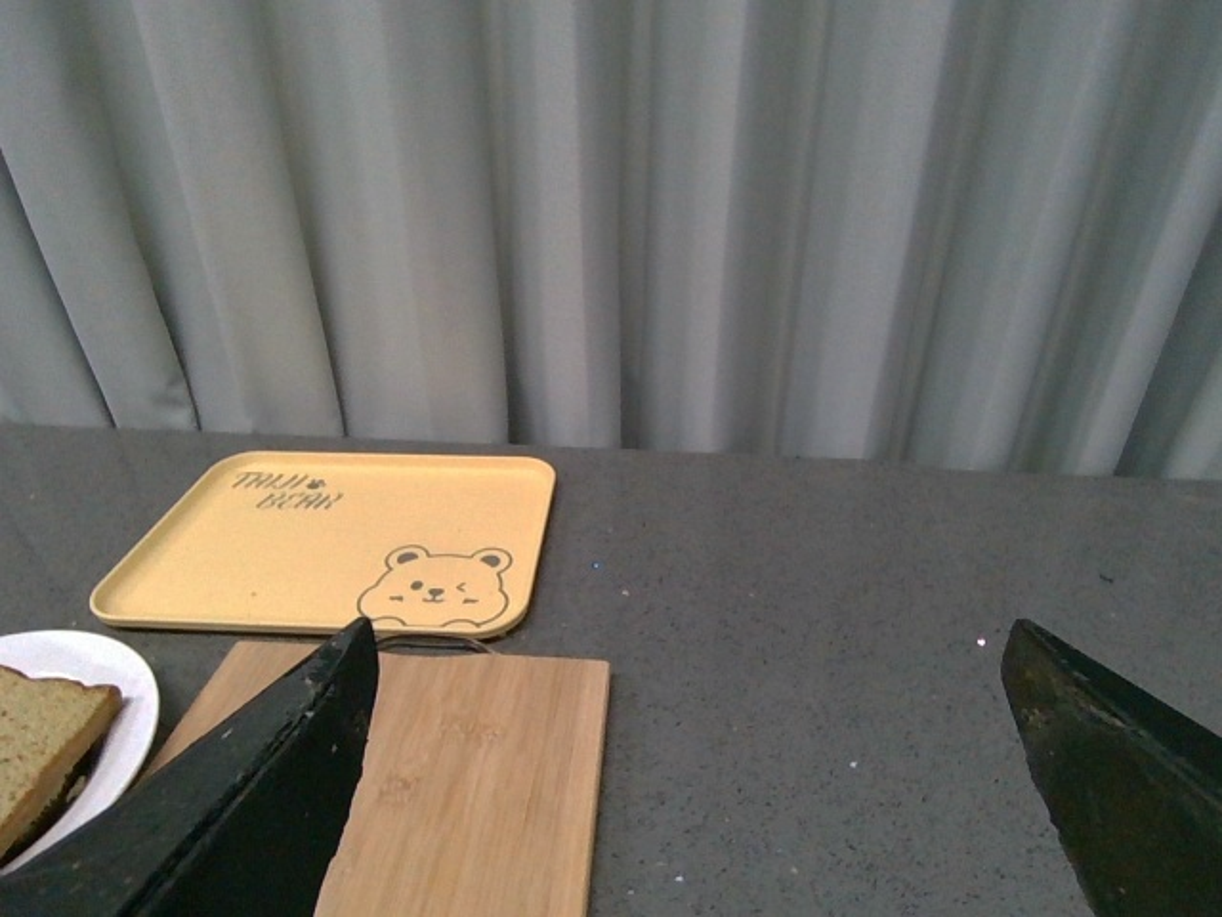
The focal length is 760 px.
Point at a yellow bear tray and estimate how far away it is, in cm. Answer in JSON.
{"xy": [294, 543], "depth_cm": 59.5}
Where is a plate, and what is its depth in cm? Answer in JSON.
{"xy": [44, 654], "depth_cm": 45.7}
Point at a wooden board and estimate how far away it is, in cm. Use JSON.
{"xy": [478, 793], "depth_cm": 38.4}
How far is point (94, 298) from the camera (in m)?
0.665
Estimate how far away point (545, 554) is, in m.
0.583
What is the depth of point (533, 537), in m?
0.597
